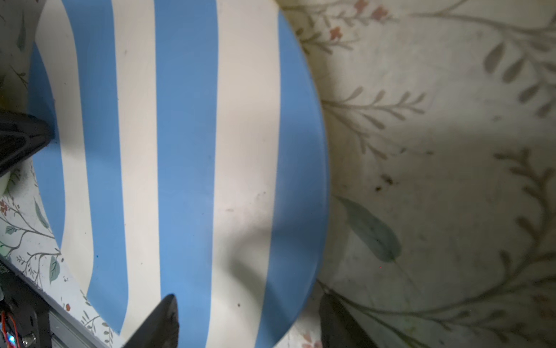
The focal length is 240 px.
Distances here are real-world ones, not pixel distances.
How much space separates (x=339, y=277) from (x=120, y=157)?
0.122 metres

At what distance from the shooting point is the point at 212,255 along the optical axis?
11.2 centimetres

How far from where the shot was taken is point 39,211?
0.182 metres

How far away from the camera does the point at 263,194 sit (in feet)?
0.317

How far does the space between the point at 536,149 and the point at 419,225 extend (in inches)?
1.30

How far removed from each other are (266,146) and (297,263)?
4.2 cm

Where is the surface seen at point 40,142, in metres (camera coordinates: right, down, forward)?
(-0.151, -0.019, 0.138)

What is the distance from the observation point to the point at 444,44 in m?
0.074

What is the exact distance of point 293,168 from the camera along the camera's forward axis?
88mm

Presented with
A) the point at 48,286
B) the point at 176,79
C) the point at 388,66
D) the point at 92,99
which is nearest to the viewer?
the point at 388,66

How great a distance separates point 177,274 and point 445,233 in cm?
11.7

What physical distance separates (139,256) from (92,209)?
0.046 meters

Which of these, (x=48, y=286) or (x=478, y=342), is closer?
(x=478, y=342)

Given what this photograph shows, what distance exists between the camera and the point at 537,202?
73 millimetres

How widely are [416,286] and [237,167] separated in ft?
0.244

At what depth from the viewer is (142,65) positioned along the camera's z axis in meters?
0.108

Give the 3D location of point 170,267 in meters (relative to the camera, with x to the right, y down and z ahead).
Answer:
(-0.058, 0.047, 0.124)

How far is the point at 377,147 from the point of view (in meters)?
0.084

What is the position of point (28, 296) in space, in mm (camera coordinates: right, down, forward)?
(-242, 112, 210)

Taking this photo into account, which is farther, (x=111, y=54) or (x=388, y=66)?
(x=111, y=54)

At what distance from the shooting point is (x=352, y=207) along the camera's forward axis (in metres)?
0.090

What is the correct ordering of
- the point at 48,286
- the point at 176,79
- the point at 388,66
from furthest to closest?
the point at 48,286, the point at 176,79, the point at 388,66

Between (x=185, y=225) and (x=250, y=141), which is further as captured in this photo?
(x=185, y=225)
